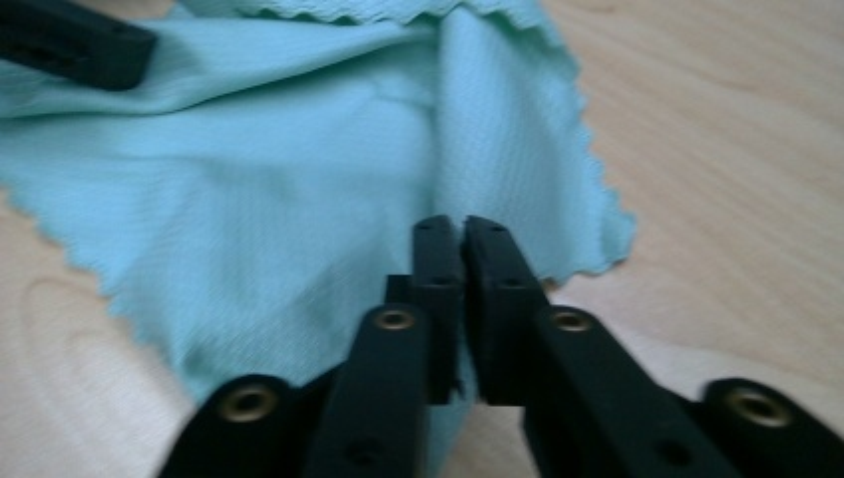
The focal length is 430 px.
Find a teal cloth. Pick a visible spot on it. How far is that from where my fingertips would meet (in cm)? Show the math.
Where the fingertips would meet: at (455, 264), depth ≈ 11.2 cm
Teal cloth: at (327, 122), depth ≈ 14.3 cm
Ahead = object depth − fingertip depth = 14.3 − 11.2 = 3.1 cm
Right of the fingertips ≈ -4.0 cm
Down from the fingertips ≈ -4.5 cm
Total distance = √(ahead² + right² + down²) = √(3.1² + (-4.0)² + (-4.5)²) = 6.8 cm
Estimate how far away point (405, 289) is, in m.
0.085
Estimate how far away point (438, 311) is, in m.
0.076
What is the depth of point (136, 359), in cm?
11.4
